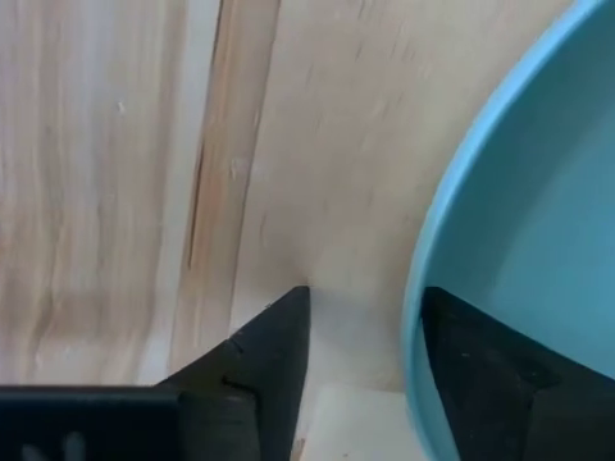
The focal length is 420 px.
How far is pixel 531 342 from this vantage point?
0.071m

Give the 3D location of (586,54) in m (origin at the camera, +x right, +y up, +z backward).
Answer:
(0.062, 0.039, -0.087)

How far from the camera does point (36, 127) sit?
95mm

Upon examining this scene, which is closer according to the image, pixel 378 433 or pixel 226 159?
pixel 226 159

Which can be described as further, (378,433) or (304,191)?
(378,433)

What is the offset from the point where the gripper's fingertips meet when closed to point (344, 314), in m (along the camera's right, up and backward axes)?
(-0.007, -0.004, -0.008)

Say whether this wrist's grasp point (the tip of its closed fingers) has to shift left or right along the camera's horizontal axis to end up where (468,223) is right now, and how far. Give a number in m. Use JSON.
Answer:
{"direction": "right", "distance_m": 0.023}

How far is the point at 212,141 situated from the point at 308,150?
0.073ft

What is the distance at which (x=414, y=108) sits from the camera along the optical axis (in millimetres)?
97

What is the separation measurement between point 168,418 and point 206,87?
75mm

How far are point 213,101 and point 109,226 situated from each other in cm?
4.0

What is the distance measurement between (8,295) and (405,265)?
10.3 centimetres

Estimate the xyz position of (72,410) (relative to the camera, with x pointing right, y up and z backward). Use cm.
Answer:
(-2.0, -1.5, -3.6)

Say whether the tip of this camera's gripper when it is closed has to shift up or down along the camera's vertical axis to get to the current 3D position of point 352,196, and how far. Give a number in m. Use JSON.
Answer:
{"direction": "up", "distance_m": 0.028}

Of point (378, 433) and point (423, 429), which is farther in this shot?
point (378, 433)

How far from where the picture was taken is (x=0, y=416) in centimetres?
3.7

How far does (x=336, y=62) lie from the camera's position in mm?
92

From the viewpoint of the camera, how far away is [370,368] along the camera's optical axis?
0.405 ft

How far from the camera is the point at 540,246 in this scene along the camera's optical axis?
107 millimetres

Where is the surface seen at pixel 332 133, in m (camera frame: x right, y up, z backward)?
(0.006, 0.023, -0.098)

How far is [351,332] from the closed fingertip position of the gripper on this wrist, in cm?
1.4

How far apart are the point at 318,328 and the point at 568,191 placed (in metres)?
0.076

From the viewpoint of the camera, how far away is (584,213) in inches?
4.10

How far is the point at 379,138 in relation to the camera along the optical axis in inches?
3.89

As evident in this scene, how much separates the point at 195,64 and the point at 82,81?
0.95 inches
